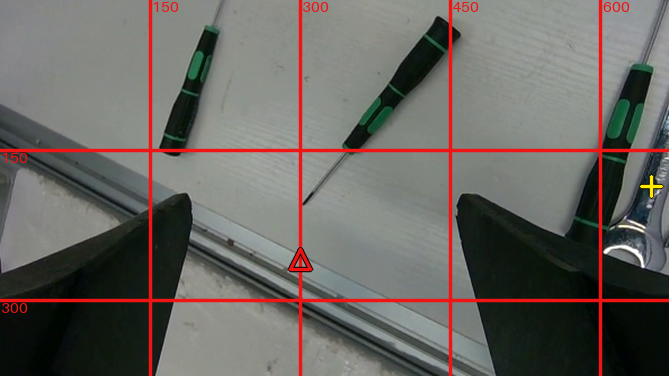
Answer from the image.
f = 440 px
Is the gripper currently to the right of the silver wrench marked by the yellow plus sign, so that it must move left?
No
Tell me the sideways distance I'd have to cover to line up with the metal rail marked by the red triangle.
Left: 16 mm
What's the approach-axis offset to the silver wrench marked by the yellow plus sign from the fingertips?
48 mm
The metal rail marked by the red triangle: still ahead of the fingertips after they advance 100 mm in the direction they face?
No
